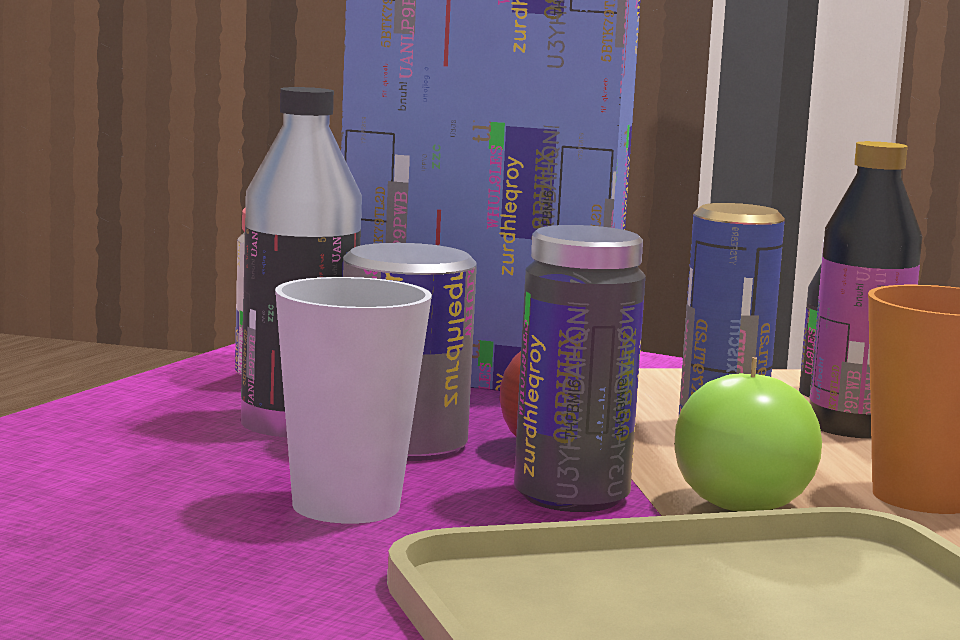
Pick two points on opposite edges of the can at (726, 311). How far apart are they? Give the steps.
True size: about 5.2 cm
Edges: (686, 308), (776, 315)
Size in pixels = sqrt((776 - 686)^2 + (315 - 308)^2) = 90 px
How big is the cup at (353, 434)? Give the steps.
True size: about 12.7 cm
Edges: (353, 277), (353, 522)
Size in pixels = 522 - 277 = 245 px
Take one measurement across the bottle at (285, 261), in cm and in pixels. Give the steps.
True size: about 5.6 cm
Edges: (244, 260), (342, 263)
Size in pixels = sqrt((342 - 244)^2 + (263 - 260)^2) = 98 px
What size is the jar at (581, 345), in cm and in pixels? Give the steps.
True size: about 14.5 cm
Edges: (572, 511), (588, 226)
Size in pixels = sqrt((588 - 572)^2 + (511 - 226)^2) = 285 px
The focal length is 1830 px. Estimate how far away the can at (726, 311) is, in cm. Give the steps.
Depth = focal length * true size / size in pixels = 1830 * 5.2 / 90 = 105.7 cm
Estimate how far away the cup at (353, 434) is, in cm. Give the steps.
Depth = focal length * true size / size in pixels = 1830 * 12.7 / 245 = 94.9 cm
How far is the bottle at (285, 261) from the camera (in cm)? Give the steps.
Depth = focal length * true size / size in pixels = 1830 * 5.6 / 98 = 104.6 cm
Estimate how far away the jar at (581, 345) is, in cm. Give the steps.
Depth = focal length * true size / size in pixels = 1830 * 14.5 / 285 = 93.1 cm
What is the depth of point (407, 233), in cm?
115.6
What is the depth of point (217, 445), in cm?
101.3
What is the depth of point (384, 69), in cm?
113.8
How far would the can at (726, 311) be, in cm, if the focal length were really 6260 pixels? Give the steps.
Depth = focal length * true size / size in pixels = 6260 * 5.2 / 90 = 361.7 cm
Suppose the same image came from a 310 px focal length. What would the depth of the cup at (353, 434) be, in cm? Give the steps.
Depth = focal length * true size / size in pixels = 310 * 12.7 / 245 = 16.1 cm
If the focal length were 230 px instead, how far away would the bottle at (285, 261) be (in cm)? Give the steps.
Depth = focal length * true size / size in pixels = 230 * 5.6 / 98 = 13.1 cm
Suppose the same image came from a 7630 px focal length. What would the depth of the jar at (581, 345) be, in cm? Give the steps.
Depth = focal length * true size / size in pixels = 7630 * 14.5 / 285 = 388.2 cm
